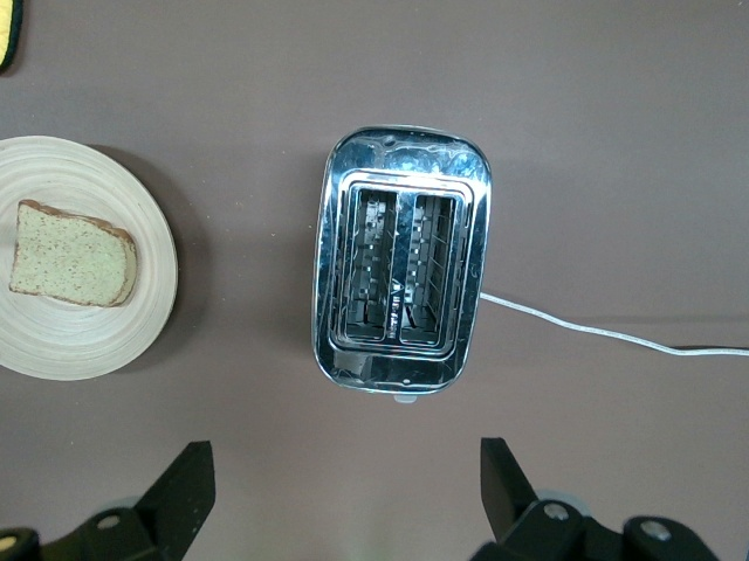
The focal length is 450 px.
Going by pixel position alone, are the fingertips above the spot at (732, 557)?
Yes.
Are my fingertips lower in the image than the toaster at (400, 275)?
Yes.
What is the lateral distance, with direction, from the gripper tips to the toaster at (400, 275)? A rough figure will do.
The left/right displacement of the toaster at (400, 275) relative to the tool tip is 3 cm to the right.
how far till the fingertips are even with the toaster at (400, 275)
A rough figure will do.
Along where the gripper points, the separation between its tips and the toaster at (400, 275) is 26 cm.
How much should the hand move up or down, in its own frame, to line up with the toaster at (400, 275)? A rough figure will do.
For the arm to point straight at the toaster at (400, 275), its up/down shift in the gripper frame is 4 cm up.
